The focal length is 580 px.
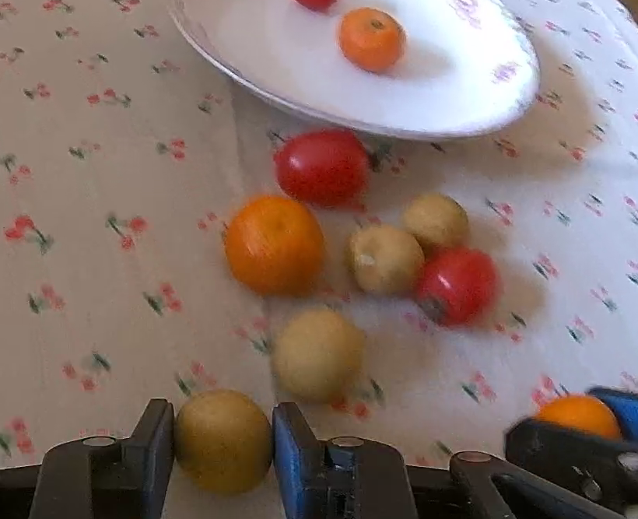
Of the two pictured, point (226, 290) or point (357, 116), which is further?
point (357, 116)

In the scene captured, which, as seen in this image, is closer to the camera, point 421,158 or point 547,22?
point 421,158

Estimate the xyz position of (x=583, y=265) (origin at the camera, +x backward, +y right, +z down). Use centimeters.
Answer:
(-25.1, 12.3, 0.2)

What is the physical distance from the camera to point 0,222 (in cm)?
19.1

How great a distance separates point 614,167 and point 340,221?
0.571 ft

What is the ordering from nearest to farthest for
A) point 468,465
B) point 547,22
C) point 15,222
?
point 468,465 < point 15,222 < point 547,22

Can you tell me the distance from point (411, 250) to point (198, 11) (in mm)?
151

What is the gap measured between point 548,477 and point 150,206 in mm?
166

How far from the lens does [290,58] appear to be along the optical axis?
26.8 cm

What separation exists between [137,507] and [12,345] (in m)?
0.100

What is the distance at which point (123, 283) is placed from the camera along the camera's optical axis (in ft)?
0.632

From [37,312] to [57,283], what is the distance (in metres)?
0.013

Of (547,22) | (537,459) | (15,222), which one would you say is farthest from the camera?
(547,22)

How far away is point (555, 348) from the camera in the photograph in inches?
8.79

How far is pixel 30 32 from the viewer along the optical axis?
0.252 m

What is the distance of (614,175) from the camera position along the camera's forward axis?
0.291 meters

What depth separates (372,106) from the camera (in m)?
0.262

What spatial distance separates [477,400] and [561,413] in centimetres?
4.1

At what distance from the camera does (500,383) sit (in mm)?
209

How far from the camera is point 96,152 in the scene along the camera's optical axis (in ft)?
0.717

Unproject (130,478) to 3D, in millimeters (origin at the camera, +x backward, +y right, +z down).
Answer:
(-100, -34, 41)

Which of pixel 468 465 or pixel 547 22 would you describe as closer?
pixel 468 465

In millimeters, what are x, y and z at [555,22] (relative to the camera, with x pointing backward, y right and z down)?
(-368, 173, -167)
